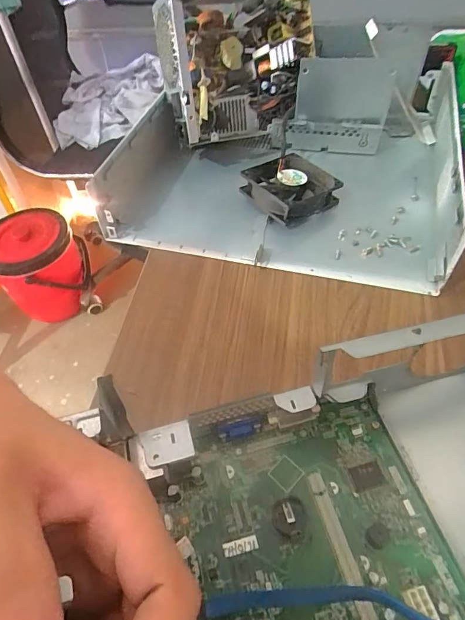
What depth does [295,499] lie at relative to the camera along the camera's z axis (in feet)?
0.879

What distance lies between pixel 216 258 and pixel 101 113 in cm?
76.7

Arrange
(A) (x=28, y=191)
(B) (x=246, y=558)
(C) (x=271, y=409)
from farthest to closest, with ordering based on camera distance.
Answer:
(A) (x=28, y=191), (C) (x=271, y=409), (B) (x=246, y=558)

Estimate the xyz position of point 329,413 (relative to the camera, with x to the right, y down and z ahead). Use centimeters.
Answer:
(6.8, 7.3, 30.2)

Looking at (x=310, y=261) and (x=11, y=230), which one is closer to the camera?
(x=310, y=261)

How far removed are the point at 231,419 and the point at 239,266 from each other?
166 millimetres

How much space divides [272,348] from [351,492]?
0.395ft

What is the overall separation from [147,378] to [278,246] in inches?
7.31

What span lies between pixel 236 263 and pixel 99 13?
1057mm

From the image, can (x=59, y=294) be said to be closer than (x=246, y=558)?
No

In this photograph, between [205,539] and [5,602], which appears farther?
[205,539]

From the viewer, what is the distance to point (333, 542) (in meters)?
0.254

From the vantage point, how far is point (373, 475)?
0.275m

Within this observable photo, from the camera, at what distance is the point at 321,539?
256mm

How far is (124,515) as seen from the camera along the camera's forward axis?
5.40 inches

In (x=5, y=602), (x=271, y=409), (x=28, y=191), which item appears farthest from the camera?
(x=28, y=191)

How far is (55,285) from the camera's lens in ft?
3.631

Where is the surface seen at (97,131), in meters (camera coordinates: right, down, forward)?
(-0.332, -0.439, 0.997)

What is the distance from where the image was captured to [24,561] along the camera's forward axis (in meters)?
0.115

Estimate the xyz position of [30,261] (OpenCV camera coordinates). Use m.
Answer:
(-0.527, -0.127, 1.064)

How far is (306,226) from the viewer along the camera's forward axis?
1.437 feet

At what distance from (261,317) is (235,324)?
0.079 ft

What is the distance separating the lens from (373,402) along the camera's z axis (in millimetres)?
302
